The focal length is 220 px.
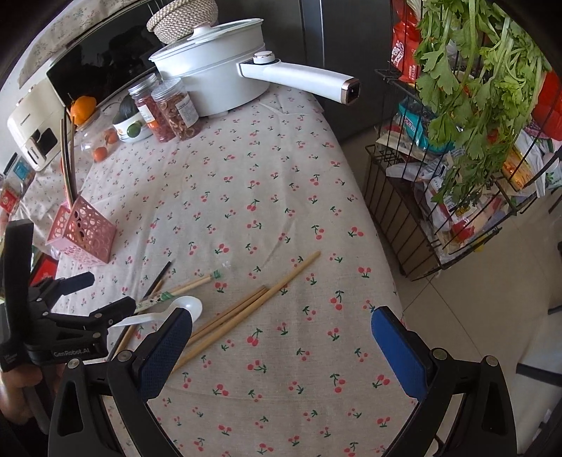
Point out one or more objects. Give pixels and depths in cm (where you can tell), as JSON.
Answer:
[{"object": "white spoon", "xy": [194, 304], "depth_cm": 20.3}, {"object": "wooden chopsticks", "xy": [246, 309], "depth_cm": 20.4}, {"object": "long handle", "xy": [299, 76], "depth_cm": 22.8}, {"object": "black wire rack", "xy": [439, 197]}, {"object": "cherry-print cloth", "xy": [263, 176], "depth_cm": 28.2}]

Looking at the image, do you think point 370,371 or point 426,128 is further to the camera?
point 426,128

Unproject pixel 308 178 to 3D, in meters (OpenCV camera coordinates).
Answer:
(0.033, -0.090, 0.270)

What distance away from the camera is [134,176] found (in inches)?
13.01

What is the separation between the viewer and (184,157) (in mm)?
325

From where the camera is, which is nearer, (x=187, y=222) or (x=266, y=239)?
(x=266, y=239)

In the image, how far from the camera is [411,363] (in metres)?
0.064

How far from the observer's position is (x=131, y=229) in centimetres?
27.8

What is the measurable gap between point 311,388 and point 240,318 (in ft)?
0.311

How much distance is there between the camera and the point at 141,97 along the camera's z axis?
10.08 inches

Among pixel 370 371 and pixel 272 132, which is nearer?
pixel 370 371

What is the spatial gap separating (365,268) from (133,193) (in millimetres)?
381

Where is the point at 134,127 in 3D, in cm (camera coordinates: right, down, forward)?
(-29.7, -23.9, 30.6)

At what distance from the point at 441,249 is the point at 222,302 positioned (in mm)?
351

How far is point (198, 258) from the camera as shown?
241 millimetres

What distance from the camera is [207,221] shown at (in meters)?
0.262

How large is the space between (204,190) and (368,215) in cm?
22.2

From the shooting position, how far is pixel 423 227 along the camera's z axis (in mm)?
332
